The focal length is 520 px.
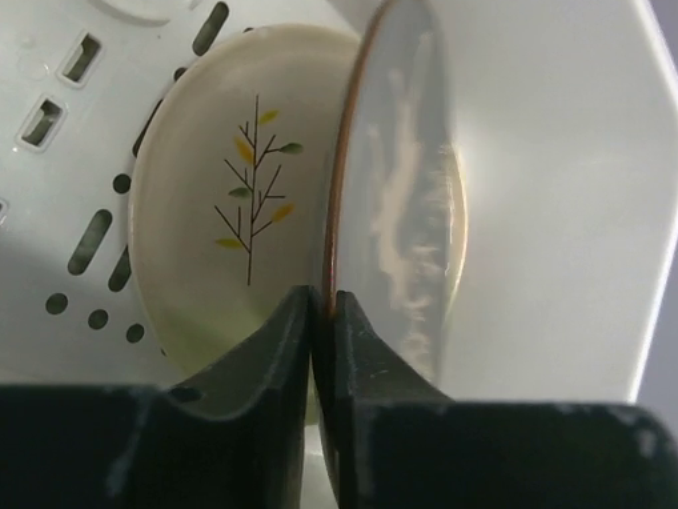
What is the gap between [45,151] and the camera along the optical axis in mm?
209

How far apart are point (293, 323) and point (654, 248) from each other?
25.2 cm

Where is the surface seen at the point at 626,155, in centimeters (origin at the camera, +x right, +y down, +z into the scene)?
(17.1, -5.9, 30.2)

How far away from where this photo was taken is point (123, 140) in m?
0.23

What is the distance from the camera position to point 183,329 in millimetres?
234

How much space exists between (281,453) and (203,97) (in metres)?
0.20

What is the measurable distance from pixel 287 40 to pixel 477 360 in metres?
0.21

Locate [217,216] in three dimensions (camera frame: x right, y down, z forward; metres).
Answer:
(-0.056, -0.018, 0.241)

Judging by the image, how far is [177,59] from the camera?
0.777 feet

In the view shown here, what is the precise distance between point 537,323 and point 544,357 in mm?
21

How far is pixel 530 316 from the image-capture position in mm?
310

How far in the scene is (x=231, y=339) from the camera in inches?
9.74

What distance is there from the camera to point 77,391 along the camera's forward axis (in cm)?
3.5

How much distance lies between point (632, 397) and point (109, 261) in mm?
261

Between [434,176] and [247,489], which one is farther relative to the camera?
[434,176]

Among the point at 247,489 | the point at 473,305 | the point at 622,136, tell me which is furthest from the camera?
the point at 473,305

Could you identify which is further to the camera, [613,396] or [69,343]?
[613,396]

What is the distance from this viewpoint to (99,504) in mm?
30

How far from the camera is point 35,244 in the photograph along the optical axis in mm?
210

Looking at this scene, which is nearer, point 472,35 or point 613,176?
point 472,35

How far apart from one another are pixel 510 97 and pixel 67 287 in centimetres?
26.1

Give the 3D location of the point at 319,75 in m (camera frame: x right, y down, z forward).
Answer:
(-0.010, -0.092, 0.266)

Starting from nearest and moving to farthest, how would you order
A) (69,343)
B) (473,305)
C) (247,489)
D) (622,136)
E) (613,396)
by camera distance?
(247,489), (69,343), (613,396), (622,136), (473,305)
